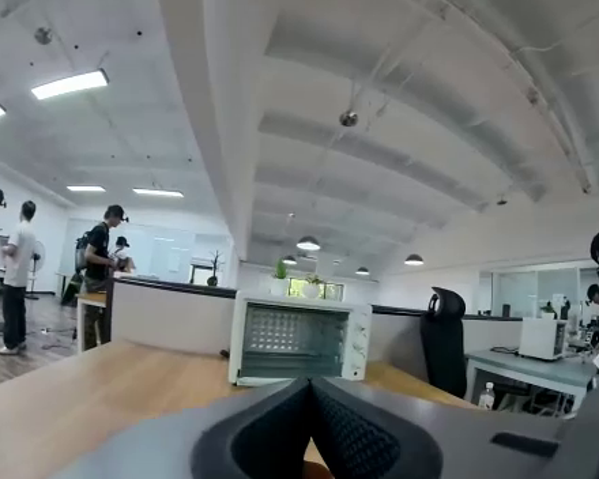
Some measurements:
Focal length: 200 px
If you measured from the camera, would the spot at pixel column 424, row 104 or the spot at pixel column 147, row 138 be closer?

The spot at pixel column 424, row 104.

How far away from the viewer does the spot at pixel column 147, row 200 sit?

Around 4.85 metres.

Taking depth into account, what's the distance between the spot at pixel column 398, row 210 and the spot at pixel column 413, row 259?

Around 1.38 metres.

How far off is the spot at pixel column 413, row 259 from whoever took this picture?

Around 5.11 metres.

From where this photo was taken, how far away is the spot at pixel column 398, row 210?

Around 5.06 metres.

